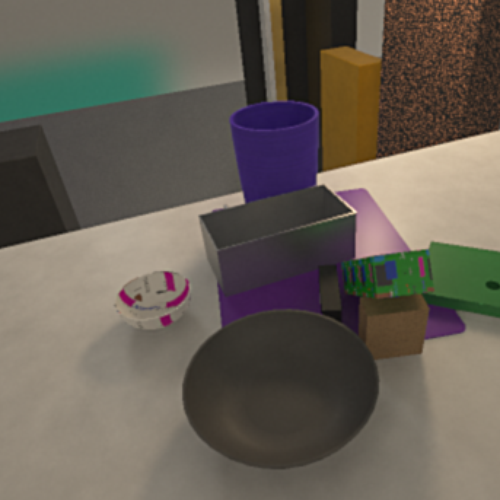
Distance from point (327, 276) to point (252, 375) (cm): 16.3
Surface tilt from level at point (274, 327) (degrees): 52
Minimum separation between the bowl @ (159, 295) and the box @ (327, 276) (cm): 16.1
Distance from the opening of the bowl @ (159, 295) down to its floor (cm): 3.4
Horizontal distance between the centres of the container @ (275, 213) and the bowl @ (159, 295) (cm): 19.1
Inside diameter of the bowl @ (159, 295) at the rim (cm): 9.1
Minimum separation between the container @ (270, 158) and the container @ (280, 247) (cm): 0.8
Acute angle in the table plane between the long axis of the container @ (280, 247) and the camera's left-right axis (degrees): 19
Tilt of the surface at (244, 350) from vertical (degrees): 51
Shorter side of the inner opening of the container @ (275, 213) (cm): 9.5
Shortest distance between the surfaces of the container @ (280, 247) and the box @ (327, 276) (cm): 2.8
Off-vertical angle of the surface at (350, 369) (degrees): 48
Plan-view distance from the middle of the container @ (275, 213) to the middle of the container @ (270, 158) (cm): 13.0
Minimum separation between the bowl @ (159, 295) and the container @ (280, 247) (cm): 4.1
